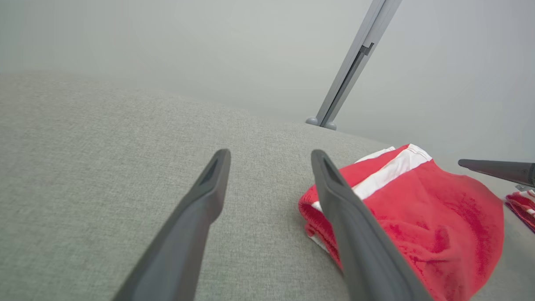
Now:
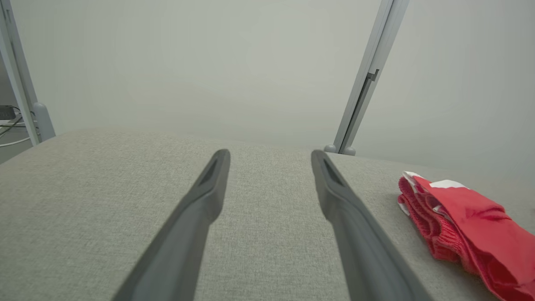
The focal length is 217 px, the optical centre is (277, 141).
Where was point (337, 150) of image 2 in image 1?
[318, 123]
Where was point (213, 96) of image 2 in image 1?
[191, 49]
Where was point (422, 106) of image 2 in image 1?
[408, 88]
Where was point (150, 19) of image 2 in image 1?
out of view
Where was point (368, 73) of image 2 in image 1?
[362, 46]
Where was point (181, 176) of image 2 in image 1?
[147, 136]
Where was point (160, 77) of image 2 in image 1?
[128, 18]
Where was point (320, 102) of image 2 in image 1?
[309, 71]
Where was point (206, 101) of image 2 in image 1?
[182, 54]
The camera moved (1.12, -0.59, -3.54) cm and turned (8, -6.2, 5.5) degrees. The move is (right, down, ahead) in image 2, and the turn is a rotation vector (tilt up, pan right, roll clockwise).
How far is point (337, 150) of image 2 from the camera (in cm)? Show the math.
In image 1: (318, 123)
Lens distortion: small
With the camera's turn undone = (318, 123) rotated by (-8, 6.2, -5.5) degrees = (342, 148)
Parallax in x = 342 − 337 = 5 px, too small to triangulate
Depth ≈ 75.0 cm
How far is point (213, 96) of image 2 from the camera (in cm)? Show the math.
In image 1: (191, 49)
Lens distortion: small
With the camera's turn undone = (191, 49) rotated by (-8, 6.2, -5.5) degrees = (214, 92)
Parallax in y = 92 − 96 = -4 px, too small to triangulate
Depth ≈ 65.6 cm
